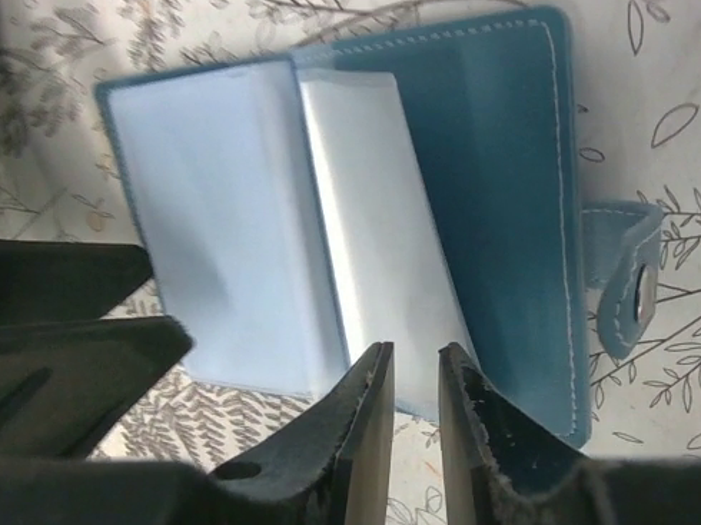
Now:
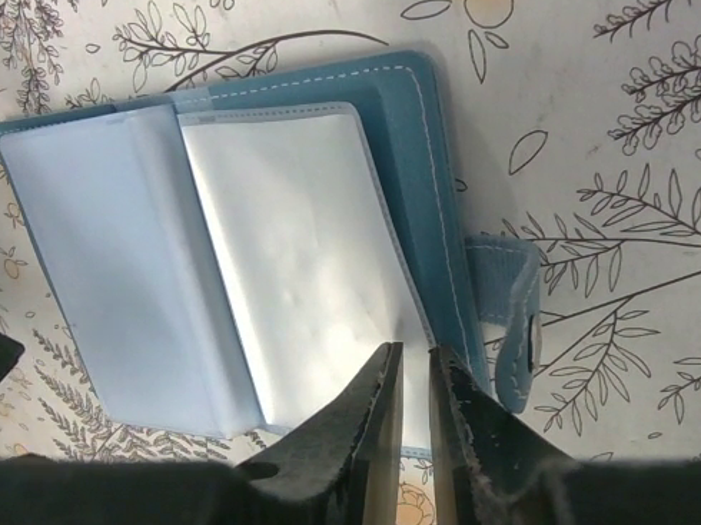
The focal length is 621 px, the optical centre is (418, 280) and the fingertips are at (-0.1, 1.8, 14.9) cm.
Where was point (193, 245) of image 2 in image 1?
[301, 203]
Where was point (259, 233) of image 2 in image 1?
[368, 195]
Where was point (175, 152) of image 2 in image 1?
[291, 108]
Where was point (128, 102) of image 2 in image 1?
[248, 57]
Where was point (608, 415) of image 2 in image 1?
out of view
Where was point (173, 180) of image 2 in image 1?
[287, 136]
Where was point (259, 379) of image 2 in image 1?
[353, 341]
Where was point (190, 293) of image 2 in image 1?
[293, 252]
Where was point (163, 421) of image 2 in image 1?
[241, 379]
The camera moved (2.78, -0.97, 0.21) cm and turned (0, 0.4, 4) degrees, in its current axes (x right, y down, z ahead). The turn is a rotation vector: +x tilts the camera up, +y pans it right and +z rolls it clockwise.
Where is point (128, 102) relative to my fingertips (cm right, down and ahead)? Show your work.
In image 1: (248, 57)
Lens distortion: small
Without the rotation = (248, 57) rotated by (0, -0.4, -4) degrees = (228, 69)
Disparity in x = 228 - 128 = 100 px
Pixels from centre = 228 - 418 = -190 px
Depth = (focal length · move right - pixels from centre · move ahead) / disparity = (621 · 2.78 - (-190) · 0.21) / 100 = (1726.38 - (-39.9)) / 100 = 1766.28 / 100 = 17.7 cm
Right of the camera = (x - centre x) · depth / focal length = (128 - 418) · 17.7 / 621 = -8.3 cm
Down from the camera = (y - centre y) · depth / focal length = (102 - 280) · 17.7 / 621 = -5.1 cm
Offset = (right, down, depth) - fingertips = (-8.3, -5.1, 17.7) - (-0.1, 1.8, 14.9) = (-8.2, -6.9, 2.8) cm
Between the fingers? no
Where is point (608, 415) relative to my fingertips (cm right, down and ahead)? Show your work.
In image 1: out of view, so can't triangulate
Depth ≈ 14.2 cm
Right of the camera = (x - centre x) · depth / focal length = (608 - 418) · 14.2 / 621 = 4.3 cm
Down from the camera = (y - centre y) · depth / focal length = (415 - 280) · 14.2 / 621 = 3.1 cm
Offset = (right, down, depth) - fingertips = (4.3, 3.1, 14.2) - (-0.1, 1.8, 14.9) = (4.4, 1.3, -0.7) cm
Between the fingers? maybe
